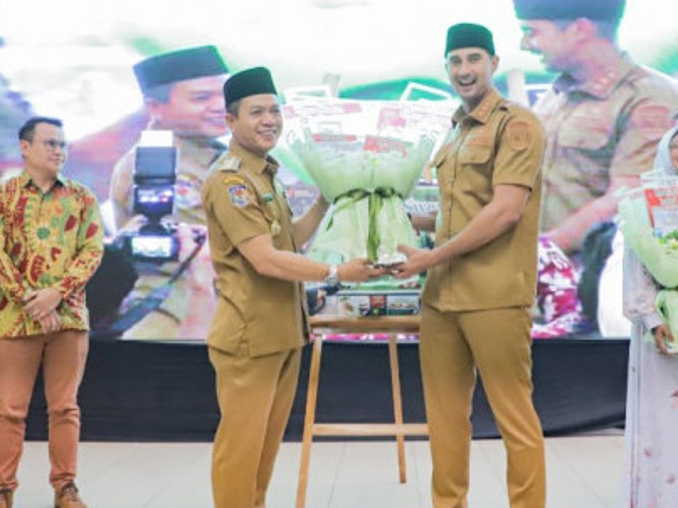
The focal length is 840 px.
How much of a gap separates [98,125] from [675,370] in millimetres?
3799

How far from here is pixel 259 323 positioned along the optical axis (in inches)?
103

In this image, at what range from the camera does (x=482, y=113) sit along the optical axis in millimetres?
2759

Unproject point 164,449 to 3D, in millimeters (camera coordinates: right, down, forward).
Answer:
(-995, 1123, 5088)

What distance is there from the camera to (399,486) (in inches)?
160

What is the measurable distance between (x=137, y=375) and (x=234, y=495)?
2.86 metres

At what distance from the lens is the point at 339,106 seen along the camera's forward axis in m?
2.89

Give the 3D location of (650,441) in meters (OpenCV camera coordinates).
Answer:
(1.16, 0.70, 3.10)

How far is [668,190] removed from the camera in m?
2.99

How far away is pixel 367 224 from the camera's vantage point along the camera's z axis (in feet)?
9.02

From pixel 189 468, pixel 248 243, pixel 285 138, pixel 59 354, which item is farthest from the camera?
pixel 189 468

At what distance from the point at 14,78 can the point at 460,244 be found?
12.6 feet

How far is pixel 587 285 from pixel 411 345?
1.15 meters

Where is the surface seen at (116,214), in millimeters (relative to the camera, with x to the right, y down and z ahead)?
(-1357, -251, 5382)

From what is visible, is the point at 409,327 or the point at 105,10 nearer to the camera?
the point at 409,327

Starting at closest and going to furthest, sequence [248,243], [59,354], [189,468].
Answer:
[248,243]
[59,354]
[189,468]

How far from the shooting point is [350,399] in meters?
5.20

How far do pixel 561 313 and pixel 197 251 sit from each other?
226 cm

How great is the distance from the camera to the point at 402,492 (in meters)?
3.97

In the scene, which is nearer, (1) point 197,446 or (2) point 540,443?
(2) point 540,443

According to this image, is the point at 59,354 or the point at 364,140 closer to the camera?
the point at 364,140

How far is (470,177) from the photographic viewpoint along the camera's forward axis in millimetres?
2740

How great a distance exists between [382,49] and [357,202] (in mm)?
2671
